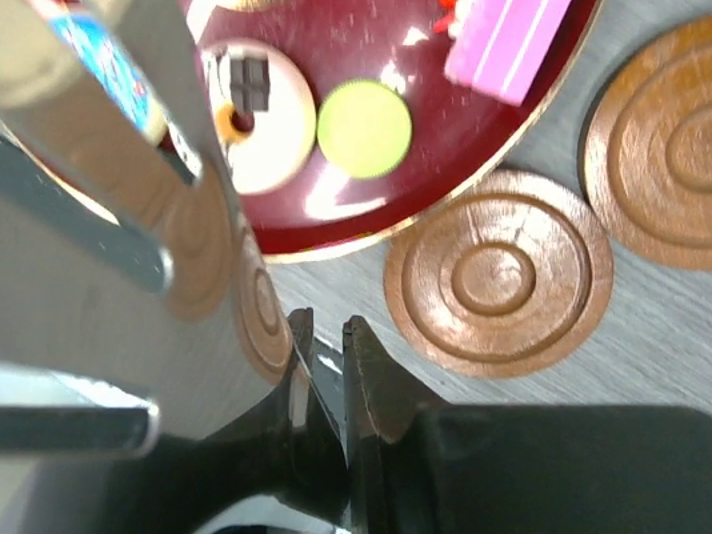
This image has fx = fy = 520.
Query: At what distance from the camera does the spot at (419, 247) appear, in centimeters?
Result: 26
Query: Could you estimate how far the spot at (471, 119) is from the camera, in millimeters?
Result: 239
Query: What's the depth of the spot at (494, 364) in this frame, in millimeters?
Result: 274
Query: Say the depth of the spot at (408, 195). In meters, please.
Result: 0.25
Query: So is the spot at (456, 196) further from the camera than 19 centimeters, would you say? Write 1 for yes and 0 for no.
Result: 1
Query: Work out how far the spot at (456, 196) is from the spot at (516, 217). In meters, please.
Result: 0.03
